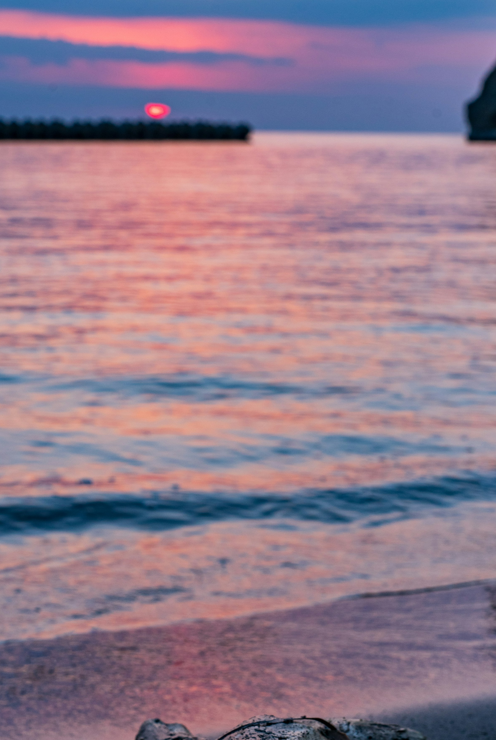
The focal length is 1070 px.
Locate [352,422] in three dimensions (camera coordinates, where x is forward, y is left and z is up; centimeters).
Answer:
(984, -96, -48)

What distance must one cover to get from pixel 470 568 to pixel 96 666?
2.46 metres

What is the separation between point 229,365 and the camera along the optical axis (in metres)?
12.2

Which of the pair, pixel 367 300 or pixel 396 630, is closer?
pixel 396 630

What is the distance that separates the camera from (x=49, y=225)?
97.9ft

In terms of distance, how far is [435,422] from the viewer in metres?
9.90

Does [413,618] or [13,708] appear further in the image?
[413,618]

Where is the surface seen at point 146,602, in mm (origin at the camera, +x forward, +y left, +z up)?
(5694, 542, -1245)

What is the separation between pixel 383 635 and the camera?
514 centimetres

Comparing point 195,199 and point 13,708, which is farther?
point 195,199

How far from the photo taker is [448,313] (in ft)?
53.2

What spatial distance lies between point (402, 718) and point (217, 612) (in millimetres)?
1598

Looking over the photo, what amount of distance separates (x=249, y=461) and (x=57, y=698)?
4206 mm

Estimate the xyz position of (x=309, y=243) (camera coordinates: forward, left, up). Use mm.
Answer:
(26241, -1496, 3090)

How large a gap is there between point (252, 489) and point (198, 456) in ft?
3.51

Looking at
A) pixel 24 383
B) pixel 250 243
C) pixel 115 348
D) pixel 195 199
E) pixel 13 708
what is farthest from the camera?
pixel 195 199

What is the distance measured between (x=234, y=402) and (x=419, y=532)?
12.8ft

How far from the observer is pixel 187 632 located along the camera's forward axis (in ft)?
17.1

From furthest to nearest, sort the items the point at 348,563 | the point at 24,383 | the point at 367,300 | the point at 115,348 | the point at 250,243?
1. the point at 250,243
2. the point at 367,300
3. the point at 115,348
4. the point at 24,383
5. the point at 348,563

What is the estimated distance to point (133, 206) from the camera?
38.5 m

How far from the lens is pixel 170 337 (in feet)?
46.1

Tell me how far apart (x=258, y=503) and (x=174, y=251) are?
17212 mm

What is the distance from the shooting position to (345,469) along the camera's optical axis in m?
8.30
